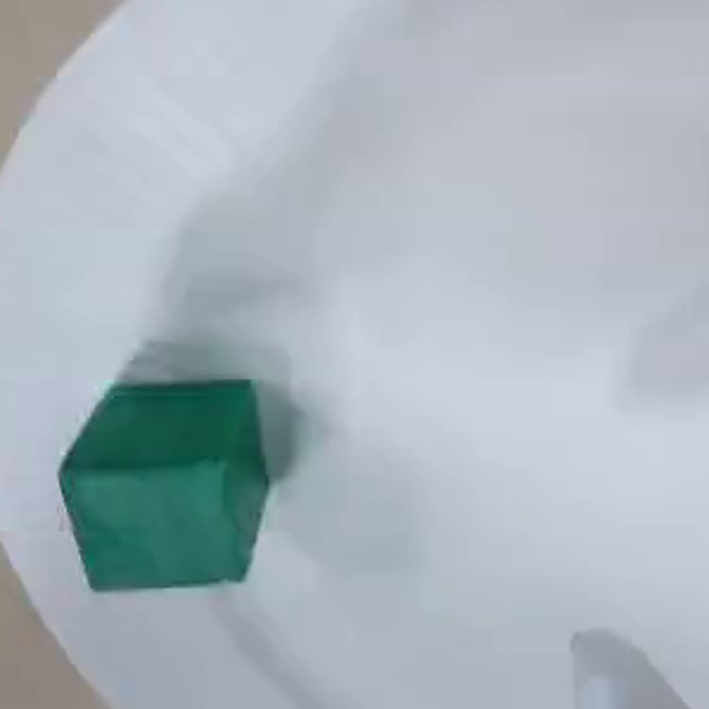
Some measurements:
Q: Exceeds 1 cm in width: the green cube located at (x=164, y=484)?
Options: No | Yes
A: Yes
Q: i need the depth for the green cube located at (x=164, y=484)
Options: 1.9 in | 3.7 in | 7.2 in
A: 3.7 in
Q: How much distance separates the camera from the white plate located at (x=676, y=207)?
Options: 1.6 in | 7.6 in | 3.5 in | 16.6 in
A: 3.5 in
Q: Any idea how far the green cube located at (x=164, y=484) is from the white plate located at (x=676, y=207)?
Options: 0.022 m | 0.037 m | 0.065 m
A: 0.065 m
